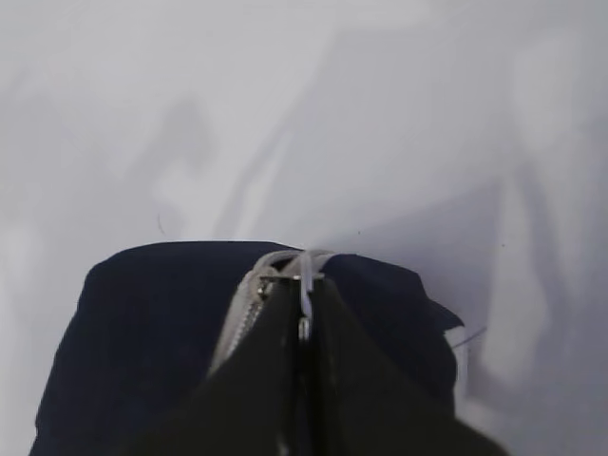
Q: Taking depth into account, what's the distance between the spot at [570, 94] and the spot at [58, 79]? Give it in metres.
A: 0.42 m
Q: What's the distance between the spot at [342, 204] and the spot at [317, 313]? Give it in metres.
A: 0.24 m
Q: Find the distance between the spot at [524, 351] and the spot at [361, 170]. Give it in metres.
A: 0.16 m
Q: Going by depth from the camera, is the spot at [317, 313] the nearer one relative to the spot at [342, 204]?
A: yep
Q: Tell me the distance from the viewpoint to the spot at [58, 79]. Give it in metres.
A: 0.43 m
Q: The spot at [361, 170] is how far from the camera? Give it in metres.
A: 0.34 m
